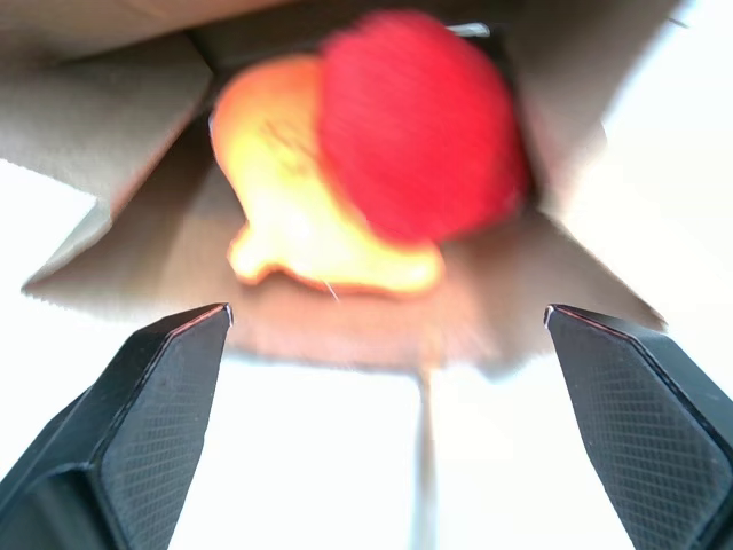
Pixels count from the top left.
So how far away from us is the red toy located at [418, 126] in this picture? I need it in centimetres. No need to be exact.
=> 15 centimetres.
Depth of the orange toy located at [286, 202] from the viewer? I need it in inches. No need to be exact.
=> 7 inches.
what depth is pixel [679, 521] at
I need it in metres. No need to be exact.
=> 0.06 metres.
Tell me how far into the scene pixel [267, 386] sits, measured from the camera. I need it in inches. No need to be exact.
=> 6 inches.
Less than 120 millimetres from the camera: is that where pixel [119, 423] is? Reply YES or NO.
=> YES.
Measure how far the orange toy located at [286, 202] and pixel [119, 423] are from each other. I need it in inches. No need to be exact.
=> 5 inches.
